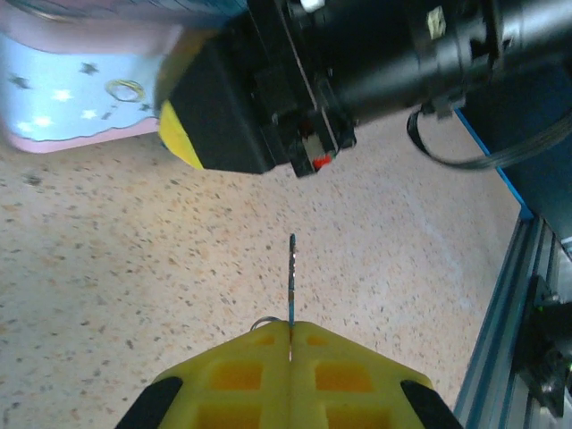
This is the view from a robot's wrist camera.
Check whether the distance from the camera to point (190, 37) is below 300 millimetres.
Answer: yes
camera to point (563, 197) distance pls
Answer: 622 millimetres
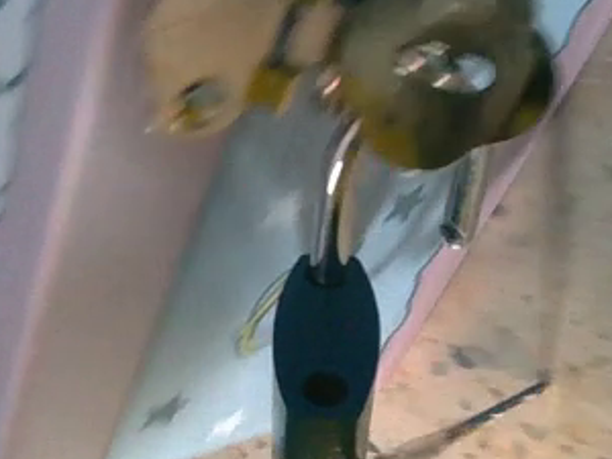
Check whether the distance from the camera to point (557, 388) is below 55 millimetres.
Answer: no
camera to point (137, 223) distance pls
Answer: 79 millimetres
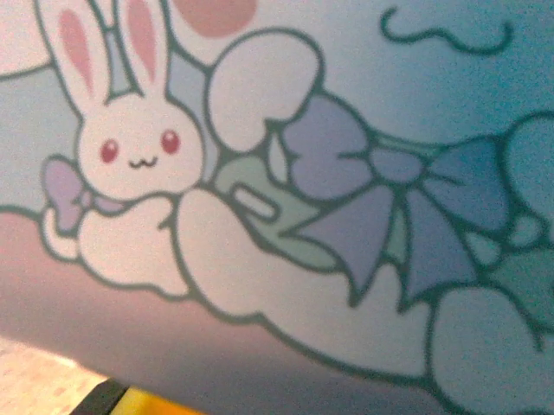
Check whether the distance from the camera to point (44, 368) is below 60 millimetres.
Answer: no
camera to point (44, 358) distance pls
Answer: 140 millimetres
